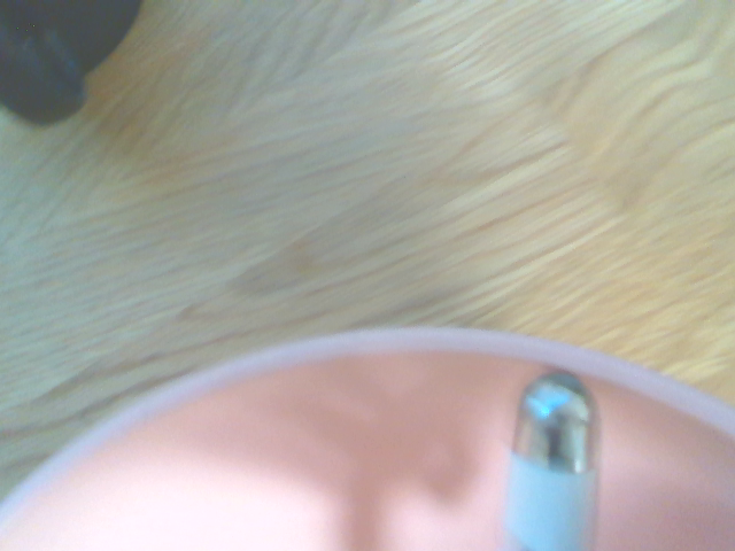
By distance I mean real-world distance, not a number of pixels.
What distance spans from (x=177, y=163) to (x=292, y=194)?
4.4 cm

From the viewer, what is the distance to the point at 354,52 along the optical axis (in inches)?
10.01

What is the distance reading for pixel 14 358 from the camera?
236 millimetres

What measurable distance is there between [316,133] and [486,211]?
6.6cm

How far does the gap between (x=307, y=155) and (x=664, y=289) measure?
0.126 m

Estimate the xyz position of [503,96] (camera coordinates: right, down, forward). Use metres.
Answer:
(0.047, -0.060, 0.244)

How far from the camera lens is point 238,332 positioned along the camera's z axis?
232mm

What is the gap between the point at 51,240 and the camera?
0.246 m

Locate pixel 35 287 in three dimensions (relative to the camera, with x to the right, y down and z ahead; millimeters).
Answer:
(-115, 6, 242)

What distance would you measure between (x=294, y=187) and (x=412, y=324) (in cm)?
6.4

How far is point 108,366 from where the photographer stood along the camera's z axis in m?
0.233

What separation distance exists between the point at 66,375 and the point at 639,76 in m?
0.218

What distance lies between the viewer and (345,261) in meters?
0.234

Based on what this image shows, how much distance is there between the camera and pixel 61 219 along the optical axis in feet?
0.814

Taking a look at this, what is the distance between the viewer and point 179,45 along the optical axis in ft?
0.861

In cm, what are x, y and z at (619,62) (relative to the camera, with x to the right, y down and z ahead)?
(8.6, -7.1, 24.2)

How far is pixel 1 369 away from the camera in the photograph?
23.6cm

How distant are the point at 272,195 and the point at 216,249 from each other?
0.027 metres
